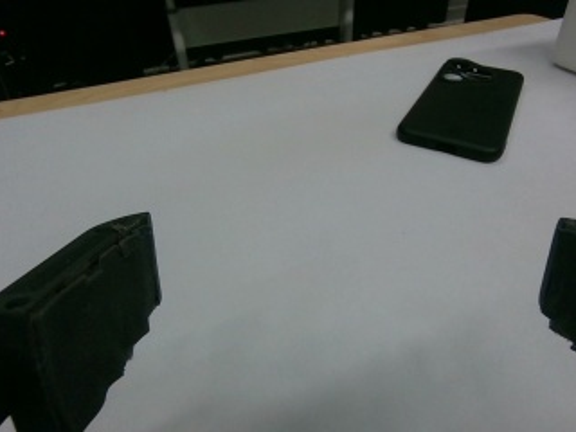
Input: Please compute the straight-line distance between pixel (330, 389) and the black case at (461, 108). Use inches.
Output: ~9.9 in.
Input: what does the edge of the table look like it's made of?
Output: it looks like light-coloured wood.
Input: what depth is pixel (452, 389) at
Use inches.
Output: ~6.0 in.
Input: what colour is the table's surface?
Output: white or light grey
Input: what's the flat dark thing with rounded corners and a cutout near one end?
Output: a phone case
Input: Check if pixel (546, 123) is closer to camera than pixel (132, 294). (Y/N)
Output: N.
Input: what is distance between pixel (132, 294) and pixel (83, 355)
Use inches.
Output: ~0.6 in.
